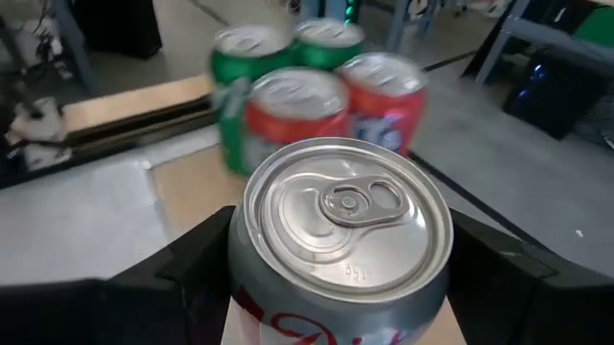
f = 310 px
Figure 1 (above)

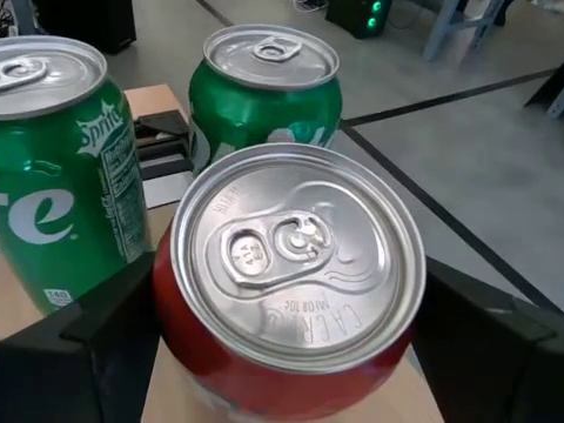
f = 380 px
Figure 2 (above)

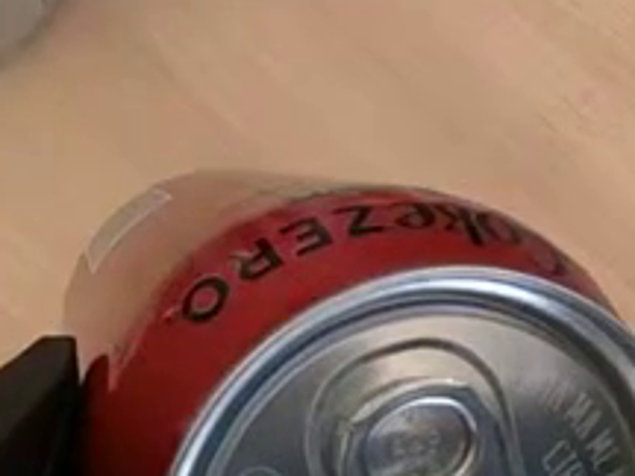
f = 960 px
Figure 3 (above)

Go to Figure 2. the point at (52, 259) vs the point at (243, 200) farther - the point at (52, 259)
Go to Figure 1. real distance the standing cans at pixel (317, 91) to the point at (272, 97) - 2.7 cm
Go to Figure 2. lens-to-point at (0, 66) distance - 11.5 cm
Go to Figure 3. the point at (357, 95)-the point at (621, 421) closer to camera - the point at (621, 421)
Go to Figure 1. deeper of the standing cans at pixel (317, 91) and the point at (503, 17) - the point at (503, 17)
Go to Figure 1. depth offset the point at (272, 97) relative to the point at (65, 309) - 14.2 cm
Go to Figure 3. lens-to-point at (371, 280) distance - 8.4 cm
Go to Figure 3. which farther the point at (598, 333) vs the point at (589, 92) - the point at (589, 92)
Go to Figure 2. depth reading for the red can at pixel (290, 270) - 7.8 cm
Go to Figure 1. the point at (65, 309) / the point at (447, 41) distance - 389.8 cm
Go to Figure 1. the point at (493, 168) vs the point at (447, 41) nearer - the point at (493, 168)
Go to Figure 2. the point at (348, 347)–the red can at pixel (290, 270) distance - 1.8 cm
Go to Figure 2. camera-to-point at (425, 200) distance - 181.7 cm
